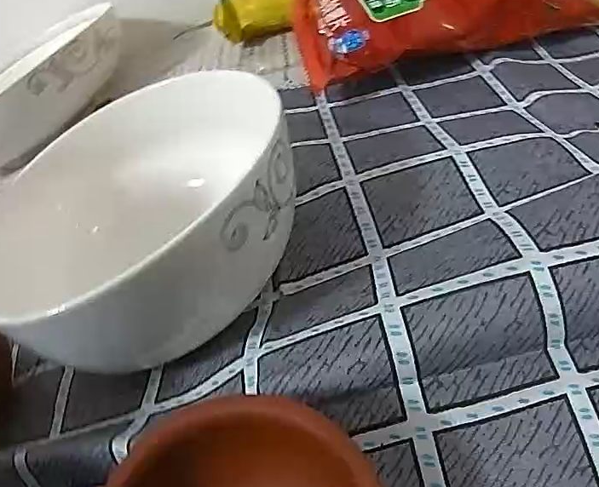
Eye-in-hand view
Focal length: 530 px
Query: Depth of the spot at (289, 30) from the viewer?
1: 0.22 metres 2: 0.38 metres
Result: 2: 0.38 metres
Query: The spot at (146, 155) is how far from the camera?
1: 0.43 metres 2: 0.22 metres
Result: 2: 0.22 metres
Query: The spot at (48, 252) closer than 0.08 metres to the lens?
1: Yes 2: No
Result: 2: No
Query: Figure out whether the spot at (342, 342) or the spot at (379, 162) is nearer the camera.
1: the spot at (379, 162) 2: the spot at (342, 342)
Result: 2: the spot at (342, 342)
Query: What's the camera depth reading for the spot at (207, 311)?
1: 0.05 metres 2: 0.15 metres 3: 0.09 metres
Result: 2: 0.15 metres
